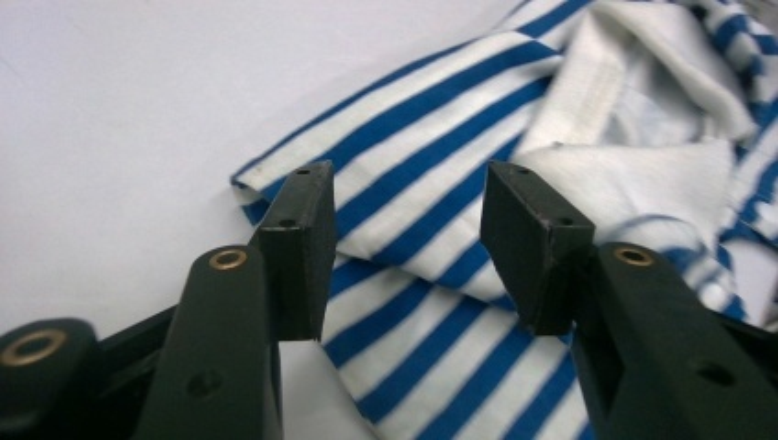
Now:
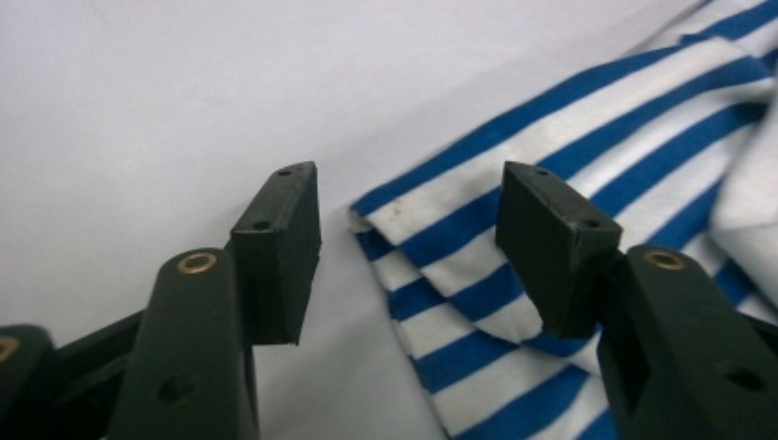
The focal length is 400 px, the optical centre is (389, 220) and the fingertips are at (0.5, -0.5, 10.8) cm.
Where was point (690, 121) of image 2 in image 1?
[504, 92]
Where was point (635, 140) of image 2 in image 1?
[460, 108]
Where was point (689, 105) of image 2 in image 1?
[498, 79]
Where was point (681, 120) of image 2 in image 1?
[495, 91]
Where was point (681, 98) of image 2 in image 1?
[488, 73]
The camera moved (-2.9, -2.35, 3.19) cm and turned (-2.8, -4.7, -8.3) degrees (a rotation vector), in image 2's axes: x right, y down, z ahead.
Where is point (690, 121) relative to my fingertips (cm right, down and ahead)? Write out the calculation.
Match in image 1: (504, 92)
Lens distortion: small
Corrected for the turn = (504, 92) rotated by (2.8, 4.7, 8.3) degrees = (562, 87)
Disparity in x = 562 - 690 = -128 px
Pixels from centre = 562 - 389 = 173 px
Depth = (focal length * move right - pixels from centre * move ahead) / disparity = (400 * (-2.9) - 173 * 3.19) / (-128) = (-1160 - 551.87) / (-128) = -1711.87 / (-128) = 13.4 cm
Right of the camera = (x - centre x) * depth / focal length = (690 - 389) * 13.4 / 400 = 10.1 cm
Down from the camera = (y - centre y) * depth / focal length = (121 - 220) * 13.4 / 400 = -3.3 cm
Offset = (right, down, depth) - fingertips = (10.1, -3.3, 13.4) - (0.5, -0.5, 10.8) = (9.6, -2.8, 2.6) cm
Between the fingers? no
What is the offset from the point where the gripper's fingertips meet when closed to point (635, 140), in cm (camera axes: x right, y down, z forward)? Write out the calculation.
Match in image 1: (460, 108)
Lens distortion: small
Corrected for the turn = (460, 108) rotated by (2.8, 4.7, 8.3) degrees = (513, 99)
Disparity in x = 513 - 635 = -122 px
Pixels from centre = 513 - 389 = 124 px
Depth = (focal length * move right - pixels from centre * move ahead) / disparity = (400 * (-2.9) - 124 * 3.19) / (-122) = (-1160 - 395.56) / (-122) = -1555.56 / (-122) = 12.8 cm
Right of the camera = (x - centre x) * depth / focal length = (635 - 389) * 12.8 / 400 = 7.9 cm
Down from the camera = (y - centre y) * depth / focal length = (140 - 220) * 12.8 / 400 = -2.6 cm
Offset = (right, down, depth) - fingertips = (7.9, -2.6, 12.8) - (0.5, -0.5, 10.8) = (7.4, -2.1, 2.0) cm
Between the fingers? no
